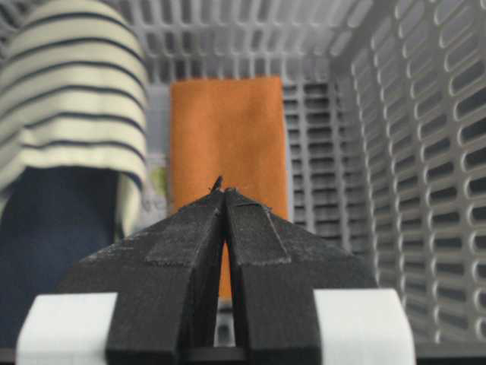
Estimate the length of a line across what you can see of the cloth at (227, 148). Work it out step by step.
Real size ≈ 8.0 cm
Endpoints: (170, 150), (285, 147)
Size in pixels = √((285 − 170)² + (150 − 147)²) = 115 px
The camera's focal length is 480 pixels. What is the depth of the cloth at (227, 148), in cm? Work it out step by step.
Distance from the camera = focal length × real size / size in pixels = 480 × 8.0 / 115 = 33.4 cm
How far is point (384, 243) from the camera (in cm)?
37.5
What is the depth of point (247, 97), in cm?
33.6
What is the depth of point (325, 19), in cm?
38.7
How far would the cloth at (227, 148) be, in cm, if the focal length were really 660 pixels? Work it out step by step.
Distance from the camera = focal length × real size / size in pixels = 660 × 8.0 / 115 = 45.9 cm
